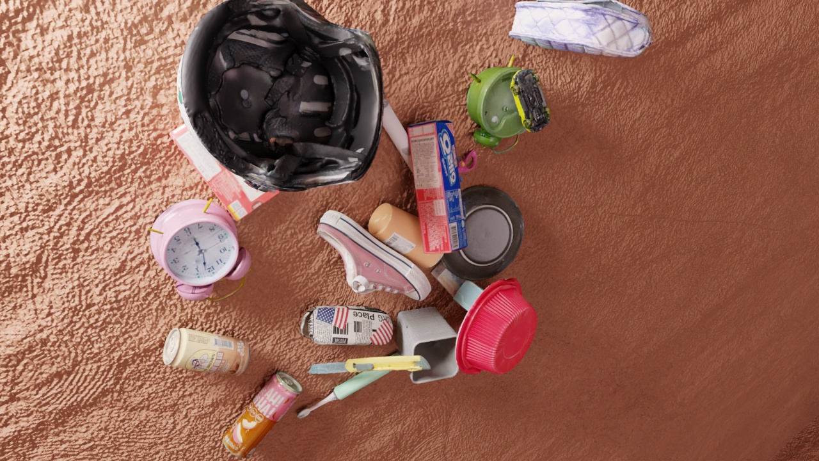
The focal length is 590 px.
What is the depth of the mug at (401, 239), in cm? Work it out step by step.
Edges: (373, 211), (441, 258)
Real span ≈ 13.9 cm
Span in the image = √((441 - 373)² + (258 - 211)²) = 83 px
Distance = focal length · real span / span in the image = 590 · 13.9 / 83 = 98.8 cm
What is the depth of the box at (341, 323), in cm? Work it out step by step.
Edges: (300, 324), (393, 326)
Real span ≈ 15.8 cm
Span in the image = √((393 - 300)² + (326 - 324)²) = 93 px
Distance = focal length · real span / span in the image = 590 · 15.8 / 93 = 100.2 cm
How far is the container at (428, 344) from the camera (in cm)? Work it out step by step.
Edges: (427, 307), (427, 382)
Real span ≈ 13.7 cm
Span in the image = 382 - 307 = 75 px
Distance = focal length · real span / span in the image = 590 · 13.7 / 75 = 107.8 cm
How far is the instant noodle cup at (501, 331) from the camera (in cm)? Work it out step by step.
Edges: (497, 280), (497, 373)
Real span ≈ 16.6 cm
Span in the image = 373 - 280 = 93 px
Distance = focal length · real span / span in the image = 590 · 16.6 / 93 = 105.3 cm
